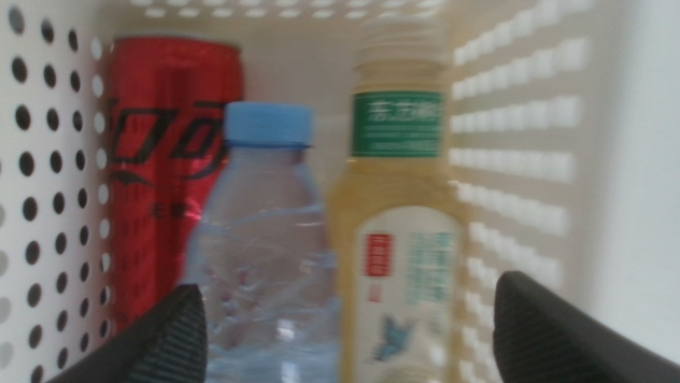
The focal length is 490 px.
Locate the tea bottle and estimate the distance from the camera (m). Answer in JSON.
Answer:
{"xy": [399, 235], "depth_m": 0.198}

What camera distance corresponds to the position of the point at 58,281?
19.2cm

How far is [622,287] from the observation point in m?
0.26

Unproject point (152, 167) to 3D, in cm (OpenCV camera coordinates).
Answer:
(-8.1, -1.0, 21.0)

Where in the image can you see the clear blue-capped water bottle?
(264,245)

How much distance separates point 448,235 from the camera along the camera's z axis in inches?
7.94

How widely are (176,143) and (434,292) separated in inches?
4.96

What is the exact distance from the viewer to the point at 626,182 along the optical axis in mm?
256

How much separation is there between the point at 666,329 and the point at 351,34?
22.8 centimetres

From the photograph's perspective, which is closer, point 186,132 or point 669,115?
point 186,132

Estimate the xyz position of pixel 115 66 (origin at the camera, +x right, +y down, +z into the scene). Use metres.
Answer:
(-0.098, -0.055, 0.213)

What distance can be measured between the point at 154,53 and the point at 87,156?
0.05 m

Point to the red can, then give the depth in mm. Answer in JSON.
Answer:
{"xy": [172, 149], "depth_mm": 210}

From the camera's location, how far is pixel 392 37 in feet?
0.69

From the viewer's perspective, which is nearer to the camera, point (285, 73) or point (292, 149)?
point (292, 149)

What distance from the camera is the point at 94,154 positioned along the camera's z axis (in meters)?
0.21

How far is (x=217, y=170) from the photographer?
21.6 centimetres

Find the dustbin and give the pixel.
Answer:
(511,126)

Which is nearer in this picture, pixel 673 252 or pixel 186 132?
pixel 186 132

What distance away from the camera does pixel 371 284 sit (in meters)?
0.20

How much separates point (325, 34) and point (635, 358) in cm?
20.4
